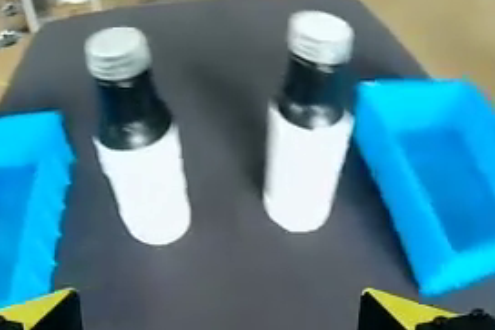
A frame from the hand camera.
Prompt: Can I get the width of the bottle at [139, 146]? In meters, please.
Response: 0.061 meters.

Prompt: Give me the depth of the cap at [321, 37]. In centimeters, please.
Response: 23.8 centimeters.

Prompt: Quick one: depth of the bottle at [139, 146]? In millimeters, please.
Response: 264 millimeters.

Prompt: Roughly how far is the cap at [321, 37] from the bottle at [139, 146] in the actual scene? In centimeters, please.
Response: 14.4 centimeters.

